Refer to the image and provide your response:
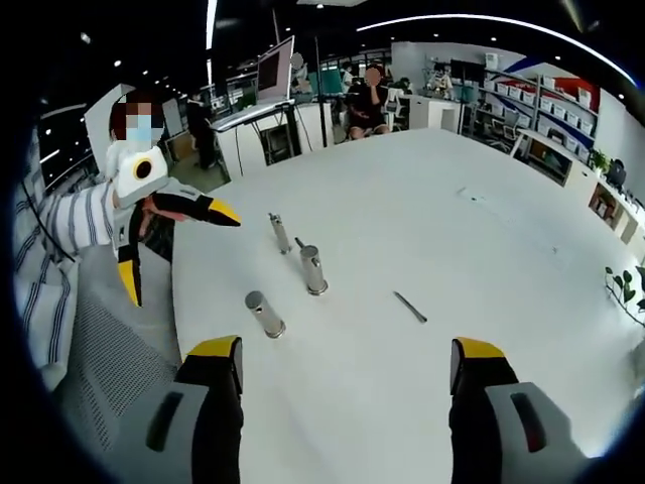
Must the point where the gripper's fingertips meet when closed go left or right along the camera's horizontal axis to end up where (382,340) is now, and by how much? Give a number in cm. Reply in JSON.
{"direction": "right", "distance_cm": 4.4}

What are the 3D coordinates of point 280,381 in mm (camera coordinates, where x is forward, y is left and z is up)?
(179, 56, -136)

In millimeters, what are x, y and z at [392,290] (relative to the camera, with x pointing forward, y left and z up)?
(250, -68, -54)

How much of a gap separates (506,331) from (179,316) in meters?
0.435

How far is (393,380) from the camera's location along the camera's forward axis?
0.567 feet

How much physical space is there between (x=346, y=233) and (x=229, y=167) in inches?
78.92

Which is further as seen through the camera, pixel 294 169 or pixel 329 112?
pixel 329 112

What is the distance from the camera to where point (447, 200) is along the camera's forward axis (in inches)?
15.26

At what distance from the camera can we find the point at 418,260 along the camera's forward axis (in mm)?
281

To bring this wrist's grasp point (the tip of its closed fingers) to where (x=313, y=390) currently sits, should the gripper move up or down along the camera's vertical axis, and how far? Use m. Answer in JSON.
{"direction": "down", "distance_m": 0.077}

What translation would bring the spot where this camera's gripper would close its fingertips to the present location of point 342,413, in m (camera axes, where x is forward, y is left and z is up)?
(0.028, -0.001, -0.092)

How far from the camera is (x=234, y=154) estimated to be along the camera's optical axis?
1.763 m

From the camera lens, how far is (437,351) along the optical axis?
188mm

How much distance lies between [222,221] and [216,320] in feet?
0.416

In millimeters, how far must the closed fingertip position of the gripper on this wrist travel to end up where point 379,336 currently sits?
100

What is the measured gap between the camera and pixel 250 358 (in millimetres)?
197

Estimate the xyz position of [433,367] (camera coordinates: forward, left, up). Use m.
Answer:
(0.176, -0.099, -0.122)

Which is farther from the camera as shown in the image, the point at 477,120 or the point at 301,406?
the point at 477,120

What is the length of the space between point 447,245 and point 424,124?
3.369 m

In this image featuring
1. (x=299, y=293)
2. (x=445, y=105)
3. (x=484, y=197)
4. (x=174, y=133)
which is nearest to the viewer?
(x=299, y=293)

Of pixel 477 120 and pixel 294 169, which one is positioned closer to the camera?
pixel 294 169

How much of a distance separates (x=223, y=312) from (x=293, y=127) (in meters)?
0.802

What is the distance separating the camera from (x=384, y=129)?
190.0 cm

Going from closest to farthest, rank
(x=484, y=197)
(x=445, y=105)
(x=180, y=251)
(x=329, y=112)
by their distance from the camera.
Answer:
(x=180, y=251)
(x=484, y=197)
(x=329, y=112)
(x=445, y=105)

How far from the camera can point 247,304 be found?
0.176 meters

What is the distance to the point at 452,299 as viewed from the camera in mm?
230

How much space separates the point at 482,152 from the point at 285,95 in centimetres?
74.5
